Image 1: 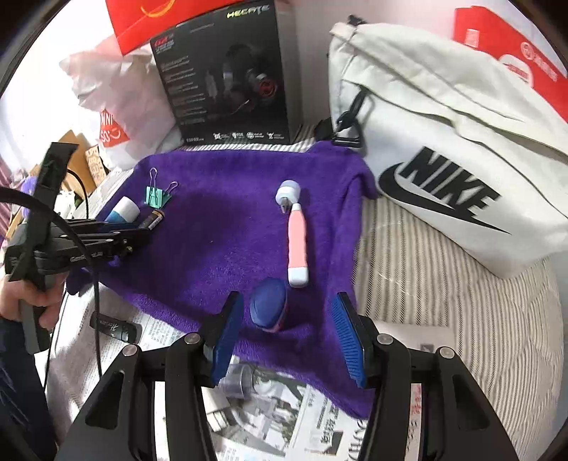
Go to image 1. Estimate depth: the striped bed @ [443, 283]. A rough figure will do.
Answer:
167mm, roughly.
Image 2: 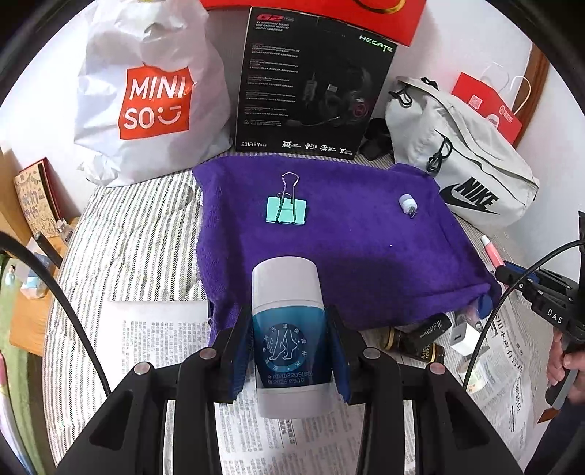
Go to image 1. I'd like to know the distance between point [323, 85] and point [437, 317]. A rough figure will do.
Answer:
Around 365mm.
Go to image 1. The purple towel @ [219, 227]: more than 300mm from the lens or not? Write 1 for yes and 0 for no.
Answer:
0
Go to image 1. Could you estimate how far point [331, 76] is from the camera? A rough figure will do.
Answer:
Maybe 177mm.
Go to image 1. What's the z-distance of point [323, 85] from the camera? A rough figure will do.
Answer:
Around 294mm.
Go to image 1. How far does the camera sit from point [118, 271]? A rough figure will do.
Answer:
Estimated at 202mm.
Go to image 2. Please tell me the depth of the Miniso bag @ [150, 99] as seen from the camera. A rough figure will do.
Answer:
The depth is 156mm.
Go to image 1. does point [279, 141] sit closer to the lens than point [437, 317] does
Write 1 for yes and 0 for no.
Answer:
0
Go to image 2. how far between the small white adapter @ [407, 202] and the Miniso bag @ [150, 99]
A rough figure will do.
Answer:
I get 349mm.
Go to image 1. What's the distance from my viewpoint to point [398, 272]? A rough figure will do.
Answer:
Approximately 182mm.
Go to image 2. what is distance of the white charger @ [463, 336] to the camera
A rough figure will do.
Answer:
Somewhere near 172mm.
